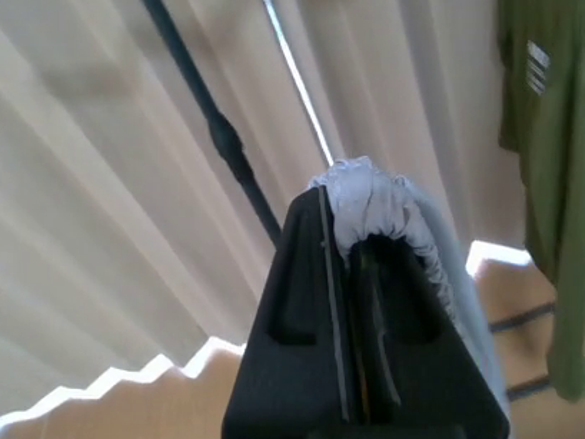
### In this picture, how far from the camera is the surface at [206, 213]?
98.7 centimeters

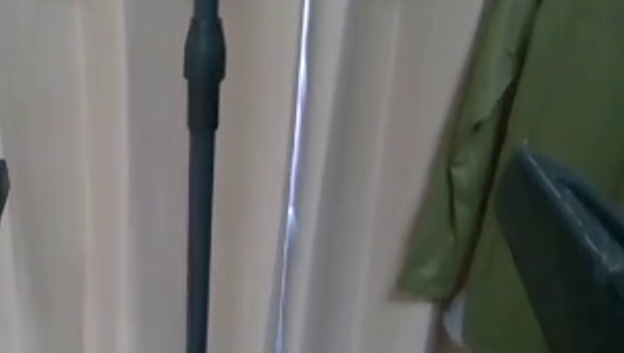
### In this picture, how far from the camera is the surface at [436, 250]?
82.3 centimeters

